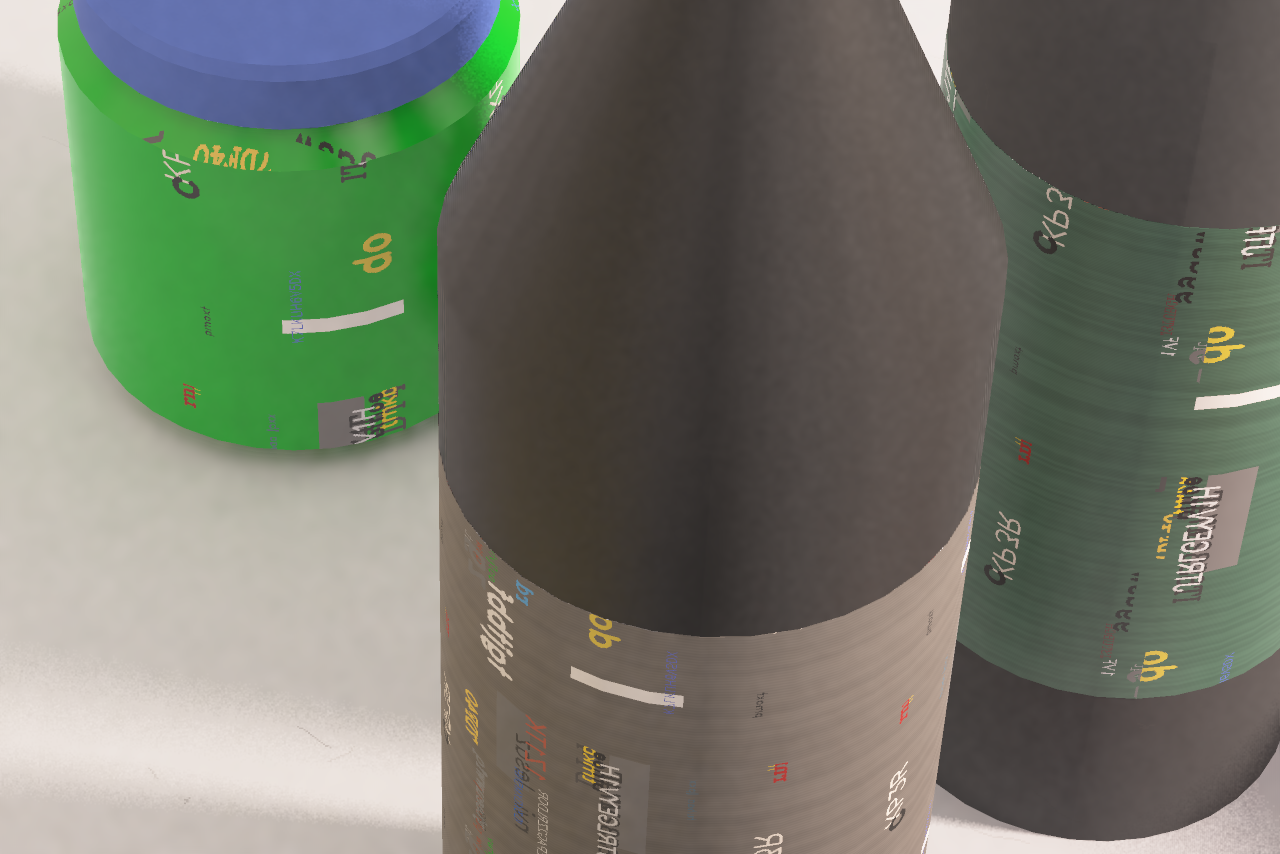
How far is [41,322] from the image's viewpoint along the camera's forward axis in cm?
75.8

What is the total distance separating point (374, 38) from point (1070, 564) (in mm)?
153

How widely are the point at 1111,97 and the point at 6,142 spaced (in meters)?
0.308

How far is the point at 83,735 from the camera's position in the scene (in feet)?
2.260

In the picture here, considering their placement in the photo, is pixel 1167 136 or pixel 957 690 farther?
pixel 957 690

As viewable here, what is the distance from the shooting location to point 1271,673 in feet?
2.178

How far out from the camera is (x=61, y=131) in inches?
31.34

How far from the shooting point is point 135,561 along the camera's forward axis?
0.717 meters

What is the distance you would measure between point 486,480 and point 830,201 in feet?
0.222

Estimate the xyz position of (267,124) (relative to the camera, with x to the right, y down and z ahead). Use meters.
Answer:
(-0.065, -0.053, 0.673)

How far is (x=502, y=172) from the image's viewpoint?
494mm

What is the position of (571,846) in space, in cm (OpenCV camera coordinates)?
(-1.0, 6.0, 55.5)

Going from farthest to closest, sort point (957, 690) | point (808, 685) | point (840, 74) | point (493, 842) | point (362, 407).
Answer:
point (362, 407), point (957, 690), point (493, 842), point (808, 685), point (840, 74)

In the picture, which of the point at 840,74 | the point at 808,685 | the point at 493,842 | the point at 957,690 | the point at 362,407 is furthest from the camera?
the point at 362,407

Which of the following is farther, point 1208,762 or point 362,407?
point 362,407

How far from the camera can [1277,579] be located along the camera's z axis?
0.640 m

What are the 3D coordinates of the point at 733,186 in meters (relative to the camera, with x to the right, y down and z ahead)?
(0.011, -0.029, 0.473)

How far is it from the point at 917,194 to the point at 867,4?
27 millimetres

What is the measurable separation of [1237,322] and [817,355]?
12.2 centimetres

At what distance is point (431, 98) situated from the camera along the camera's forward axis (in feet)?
2.246

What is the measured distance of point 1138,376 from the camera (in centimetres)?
59.4

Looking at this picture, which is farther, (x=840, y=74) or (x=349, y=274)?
(x=349, y=274)
